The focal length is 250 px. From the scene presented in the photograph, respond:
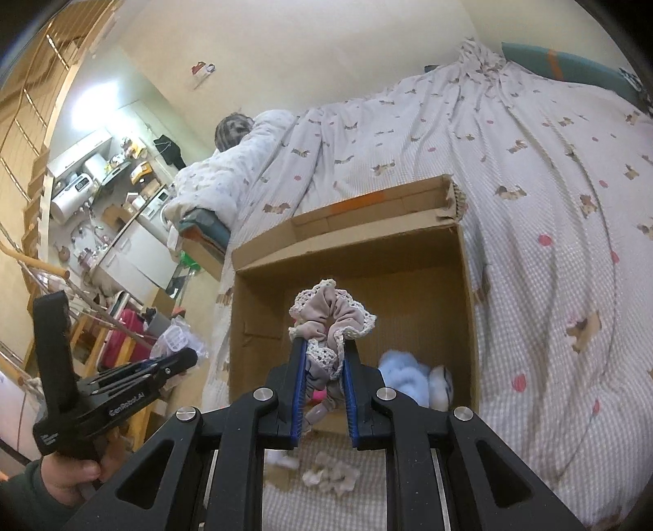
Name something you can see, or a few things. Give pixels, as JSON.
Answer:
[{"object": "beige lace-edged scrunchie", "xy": [331, 315]}]

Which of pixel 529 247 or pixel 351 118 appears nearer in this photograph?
pixel 529 247

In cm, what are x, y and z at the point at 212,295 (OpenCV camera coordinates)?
(-84.1, 9.1, 174.2)

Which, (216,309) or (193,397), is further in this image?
(193,397)

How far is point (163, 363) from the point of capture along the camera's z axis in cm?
17.9

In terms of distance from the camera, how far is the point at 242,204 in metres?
0.714

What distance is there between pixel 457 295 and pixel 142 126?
12.209 feet

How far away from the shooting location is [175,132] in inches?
102.40

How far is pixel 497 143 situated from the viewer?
42.8cm

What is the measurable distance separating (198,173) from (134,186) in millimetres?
2497

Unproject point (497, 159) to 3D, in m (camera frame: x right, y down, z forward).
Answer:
(0.371, -0.265, 0.395)

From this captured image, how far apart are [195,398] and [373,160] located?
1.404 metres

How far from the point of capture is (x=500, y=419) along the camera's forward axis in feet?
0.587

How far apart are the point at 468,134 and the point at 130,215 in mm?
2996

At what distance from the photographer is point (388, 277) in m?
0.324

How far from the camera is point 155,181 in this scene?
243.8cm

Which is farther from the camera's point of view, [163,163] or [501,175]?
[163,163]

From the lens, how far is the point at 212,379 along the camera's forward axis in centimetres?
44.3
